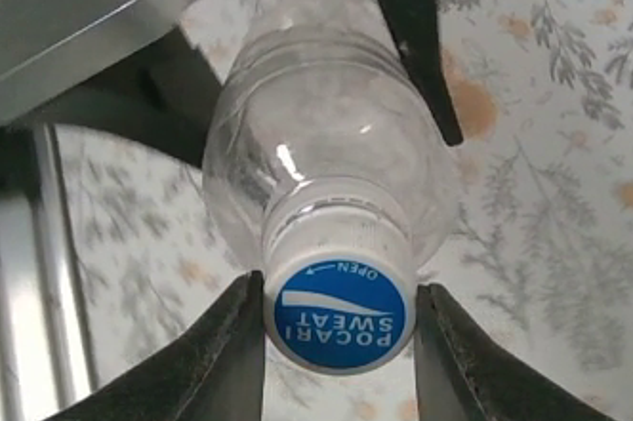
1. How far do the arm's fingertips sit from the blue cap near (342, 322)?
Roughly 0.9 centimeters.
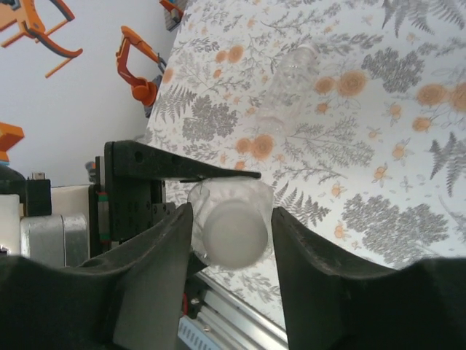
2. How far do the arm's fingertips sit from the white cap near (234, 233)?
Roughly 1.4 centimeters.
